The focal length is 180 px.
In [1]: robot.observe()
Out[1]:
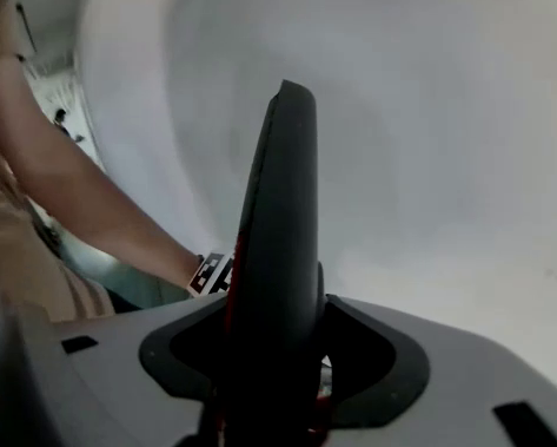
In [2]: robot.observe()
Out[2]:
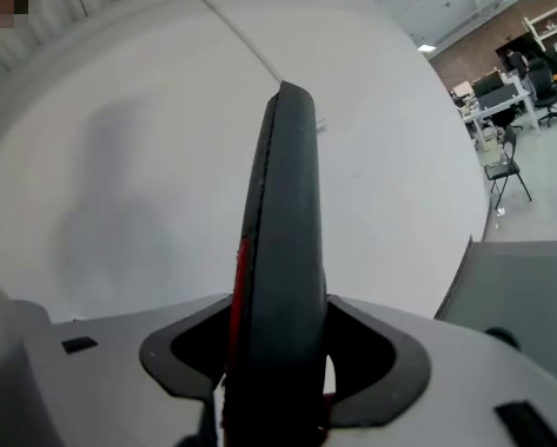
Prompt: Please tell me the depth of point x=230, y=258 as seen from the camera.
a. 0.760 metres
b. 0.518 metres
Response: b

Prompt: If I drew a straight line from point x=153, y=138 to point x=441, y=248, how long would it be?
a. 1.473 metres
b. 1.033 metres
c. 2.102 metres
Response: a

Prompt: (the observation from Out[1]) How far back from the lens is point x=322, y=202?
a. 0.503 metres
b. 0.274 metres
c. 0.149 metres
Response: b

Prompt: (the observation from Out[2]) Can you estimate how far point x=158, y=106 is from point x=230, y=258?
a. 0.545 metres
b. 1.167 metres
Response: a

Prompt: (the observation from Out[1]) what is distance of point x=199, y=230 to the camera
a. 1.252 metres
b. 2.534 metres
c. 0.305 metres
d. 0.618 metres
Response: d

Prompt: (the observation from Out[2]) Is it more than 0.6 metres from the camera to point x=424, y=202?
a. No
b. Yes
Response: b

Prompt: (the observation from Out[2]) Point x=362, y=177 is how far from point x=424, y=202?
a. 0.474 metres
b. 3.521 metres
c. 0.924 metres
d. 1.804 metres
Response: a

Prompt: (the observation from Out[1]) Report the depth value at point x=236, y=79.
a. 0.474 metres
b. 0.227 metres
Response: b

